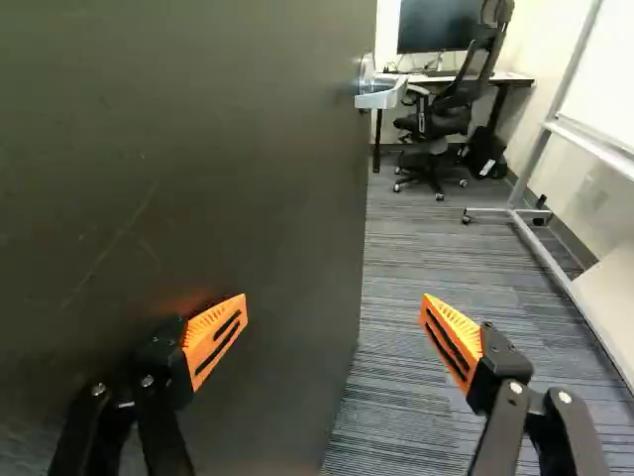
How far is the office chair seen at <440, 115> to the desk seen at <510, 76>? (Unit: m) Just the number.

0.84

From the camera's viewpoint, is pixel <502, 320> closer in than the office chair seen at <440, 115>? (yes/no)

Yes.

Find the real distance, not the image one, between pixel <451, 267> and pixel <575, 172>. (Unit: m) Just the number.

0.99

